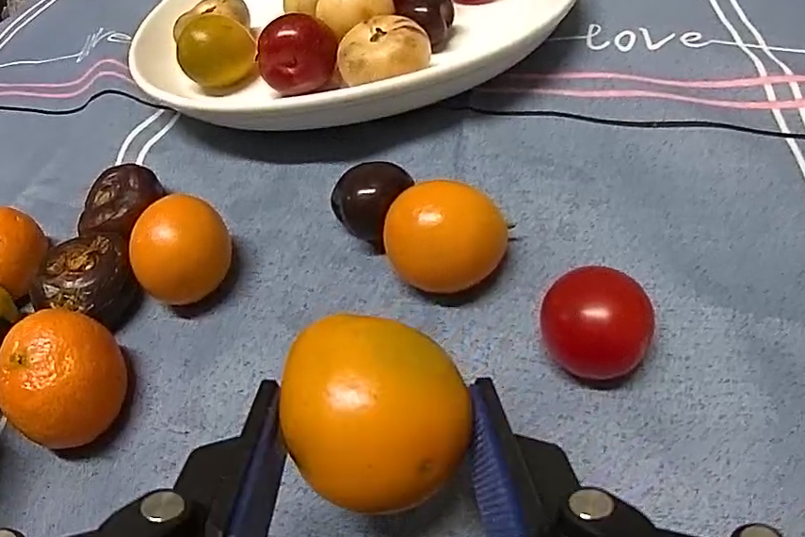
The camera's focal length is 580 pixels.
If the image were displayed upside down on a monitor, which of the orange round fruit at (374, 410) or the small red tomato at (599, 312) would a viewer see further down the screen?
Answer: The small red tomato.
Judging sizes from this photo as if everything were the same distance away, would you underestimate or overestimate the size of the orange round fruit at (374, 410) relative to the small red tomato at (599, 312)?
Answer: Overestimate.
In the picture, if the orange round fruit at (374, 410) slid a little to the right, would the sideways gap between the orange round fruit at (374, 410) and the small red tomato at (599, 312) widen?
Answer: No.
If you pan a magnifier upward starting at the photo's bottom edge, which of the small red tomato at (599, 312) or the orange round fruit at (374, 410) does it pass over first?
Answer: The orange round fruit.
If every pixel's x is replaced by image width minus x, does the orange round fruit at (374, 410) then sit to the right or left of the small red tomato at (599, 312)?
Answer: Right.
